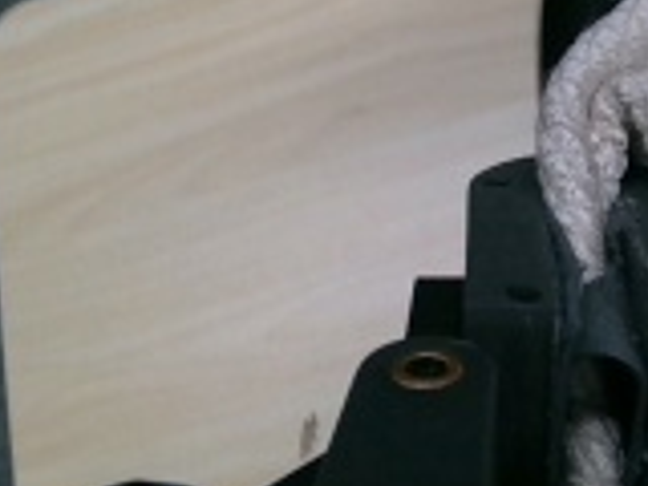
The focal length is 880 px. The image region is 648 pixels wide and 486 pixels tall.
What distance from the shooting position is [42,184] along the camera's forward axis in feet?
1.26

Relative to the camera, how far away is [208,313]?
348 mm

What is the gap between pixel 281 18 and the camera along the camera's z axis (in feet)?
1.23

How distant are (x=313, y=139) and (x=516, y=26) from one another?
94 mm

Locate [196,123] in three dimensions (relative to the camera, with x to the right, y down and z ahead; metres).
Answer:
(-0.050, -0.050, 0.373)

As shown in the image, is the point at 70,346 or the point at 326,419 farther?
the point at 70,346

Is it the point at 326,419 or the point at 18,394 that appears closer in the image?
the point at 326,419

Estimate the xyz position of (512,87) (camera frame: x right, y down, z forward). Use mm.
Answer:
(75, -62, 337)

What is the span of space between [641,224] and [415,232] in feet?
0.80

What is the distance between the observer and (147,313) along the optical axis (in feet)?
1.17

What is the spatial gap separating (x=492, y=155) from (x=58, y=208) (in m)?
0.18

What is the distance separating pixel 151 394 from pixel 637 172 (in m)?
0.27

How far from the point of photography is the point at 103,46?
0.40 meters

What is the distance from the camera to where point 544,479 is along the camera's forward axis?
0.259 feet

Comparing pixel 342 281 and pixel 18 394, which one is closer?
pixel 342 281

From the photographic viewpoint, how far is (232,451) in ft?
1.08

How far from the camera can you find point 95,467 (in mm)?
344

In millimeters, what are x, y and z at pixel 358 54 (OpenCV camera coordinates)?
(15, -78, 361)

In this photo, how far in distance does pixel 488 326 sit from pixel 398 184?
0.26 metres

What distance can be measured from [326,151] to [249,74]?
0.165 feet

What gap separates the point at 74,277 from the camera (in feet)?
1.21
